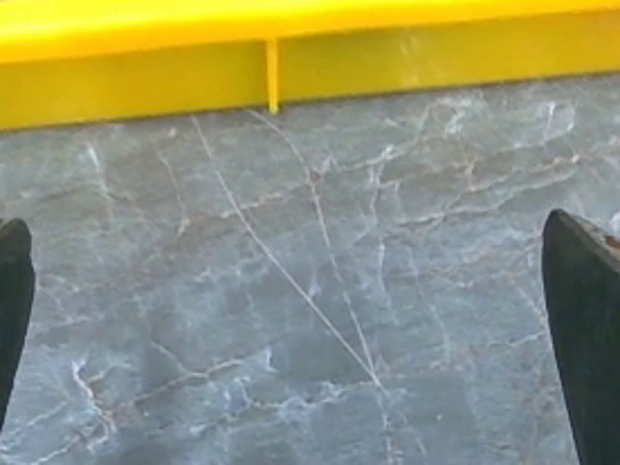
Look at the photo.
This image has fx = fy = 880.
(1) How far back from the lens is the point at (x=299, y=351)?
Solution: approximately 23.3 centimetres
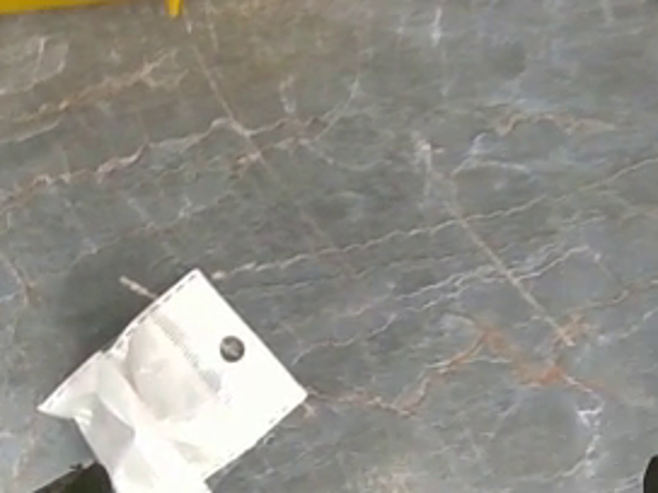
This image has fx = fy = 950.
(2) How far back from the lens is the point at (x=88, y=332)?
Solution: approximately 27.7 centimetres
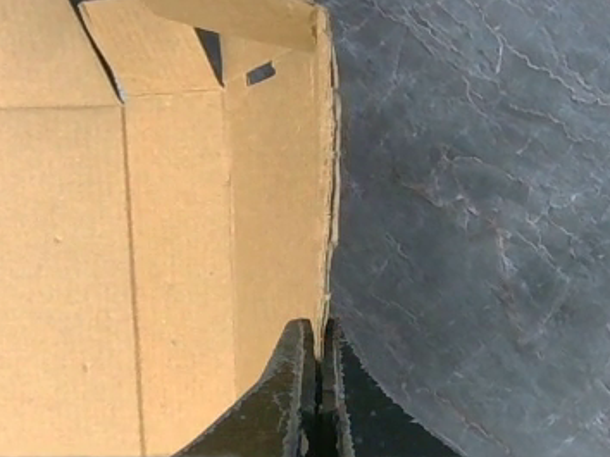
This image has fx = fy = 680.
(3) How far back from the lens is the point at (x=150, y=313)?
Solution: approximately 27.2 centimetres
